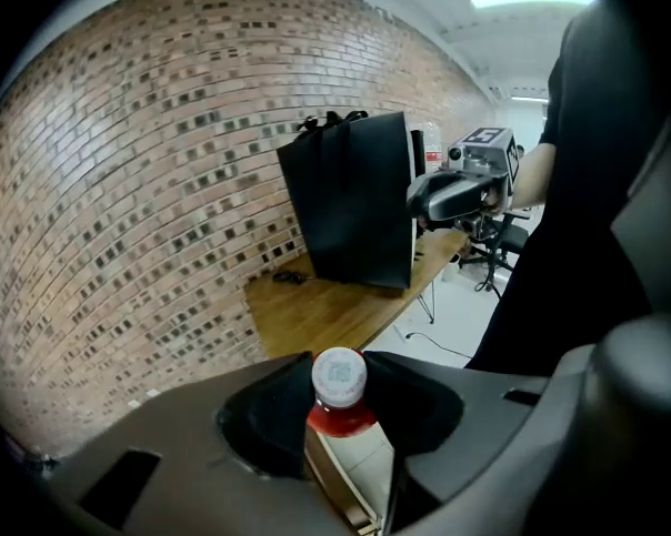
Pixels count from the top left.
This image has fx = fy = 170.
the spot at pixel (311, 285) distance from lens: 67 cm
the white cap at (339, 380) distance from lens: 9 cm
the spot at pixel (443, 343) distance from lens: 102 cm
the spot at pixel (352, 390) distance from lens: 8 cm
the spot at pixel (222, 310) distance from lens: 76 cm
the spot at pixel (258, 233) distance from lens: 74 cm
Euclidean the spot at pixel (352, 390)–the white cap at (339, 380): 1 cm
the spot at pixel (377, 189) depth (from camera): 38 cm
